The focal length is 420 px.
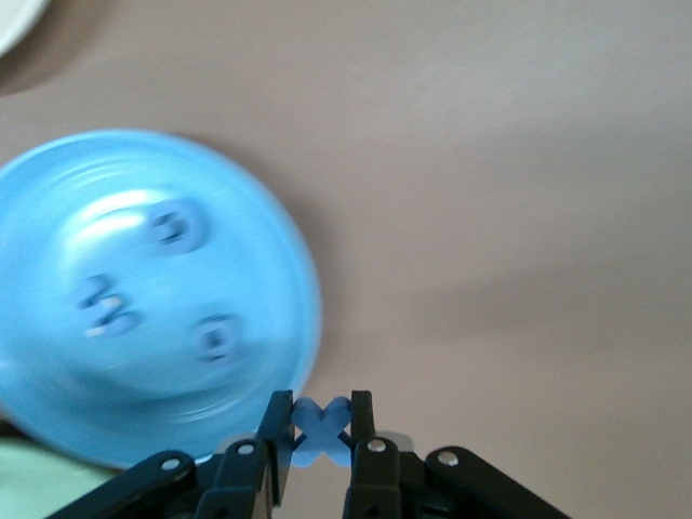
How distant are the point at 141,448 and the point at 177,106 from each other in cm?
20.8

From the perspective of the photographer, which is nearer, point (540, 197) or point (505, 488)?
point (505, 488)

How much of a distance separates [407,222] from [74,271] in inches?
7.85

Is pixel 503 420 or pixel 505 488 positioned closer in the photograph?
pixel 505 488

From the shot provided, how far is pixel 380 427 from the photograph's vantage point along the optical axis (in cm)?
28.5

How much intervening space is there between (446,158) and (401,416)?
0.172m

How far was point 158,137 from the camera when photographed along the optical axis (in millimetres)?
209

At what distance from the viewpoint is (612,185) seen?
25.4 cm

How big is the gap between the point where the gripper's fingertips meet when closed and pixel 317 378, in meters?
0.113

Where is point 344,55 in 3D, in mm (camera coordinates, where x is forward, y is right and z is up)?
(229, -2, 113)

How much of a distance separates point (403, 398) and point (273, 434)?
171 mm

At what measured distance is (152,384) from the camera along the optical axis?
0.263m

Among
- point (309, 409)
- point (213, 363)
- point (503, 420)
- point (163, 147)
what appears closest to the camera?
point (309, 409)

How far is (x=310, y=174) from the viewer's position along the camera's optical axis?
24.3 centimetres

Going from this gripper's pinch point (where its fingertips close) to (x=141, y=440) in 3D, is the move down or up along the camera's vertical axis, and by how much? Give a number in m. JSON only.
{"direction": "down", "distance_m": 0.053}

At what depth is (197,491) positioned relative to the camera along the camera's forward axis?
10.6cm

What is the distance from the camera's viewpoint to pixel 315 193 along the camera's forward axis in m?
0.246

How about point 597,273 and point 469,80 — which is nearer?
point 469,80

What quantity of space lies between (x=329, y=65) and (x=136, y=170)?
120mm

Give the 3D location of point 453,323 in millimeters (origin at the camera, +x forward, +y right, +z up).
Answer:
(270, 68, -40)

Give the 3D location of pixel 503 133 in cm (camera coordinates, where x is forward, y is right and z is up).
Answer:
(24.3, 9.0, 7.5)

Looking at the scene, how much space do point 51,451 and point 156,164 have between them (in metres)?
0.190

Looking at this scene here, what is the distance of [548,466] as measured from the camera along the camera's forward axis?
300 millimetres

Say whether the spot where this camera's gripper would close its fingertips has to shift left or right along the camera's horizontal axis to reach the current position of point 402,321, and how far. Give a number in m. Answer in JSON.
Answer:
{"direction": "right", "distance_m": 0.046}

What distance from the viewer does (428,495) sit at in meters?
0.104

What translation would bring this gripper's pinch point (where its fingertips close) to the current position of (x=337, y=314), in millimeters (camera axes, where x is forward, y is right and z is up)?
(101, 4, 26)

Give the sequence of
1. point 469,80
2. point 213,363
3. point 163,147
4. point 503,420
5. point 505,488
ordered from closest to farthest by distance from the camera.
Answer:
point 505,488 → point 163,147 → point 469,80 → point 213,363 → point 503,420
